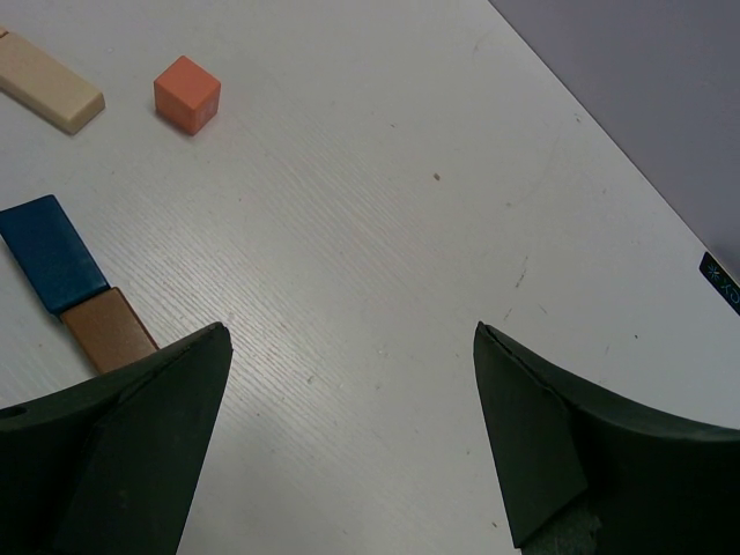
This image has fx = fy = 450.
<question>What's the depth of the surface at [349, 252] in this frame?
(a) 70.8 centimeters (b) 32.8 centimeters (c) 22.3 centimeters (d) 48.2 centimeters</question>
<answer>(b) 32.8 centimeters</answer>
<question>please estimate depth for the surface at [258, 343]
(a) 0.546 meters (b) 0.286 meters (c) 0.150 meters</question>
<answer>(b) 0.286 meters</answer>
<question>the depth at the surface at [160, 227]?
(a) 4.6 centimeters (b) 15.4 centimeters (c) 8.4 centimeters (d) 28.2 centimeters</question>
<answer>(d) 28.2 centimeters</answer>
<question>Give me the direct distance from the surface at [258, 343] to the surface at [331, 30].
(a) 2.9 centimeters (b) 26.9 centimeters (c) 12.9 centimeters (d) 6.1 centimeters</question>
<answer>(b) 26.9 centimeters</answer>
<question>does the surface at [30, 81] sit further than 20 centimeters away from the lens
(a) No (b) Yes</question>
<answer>(b) Yes</answer>
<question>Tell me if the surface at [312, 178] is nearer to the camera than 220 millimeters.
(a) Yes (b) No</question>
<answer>(b) No</answer>
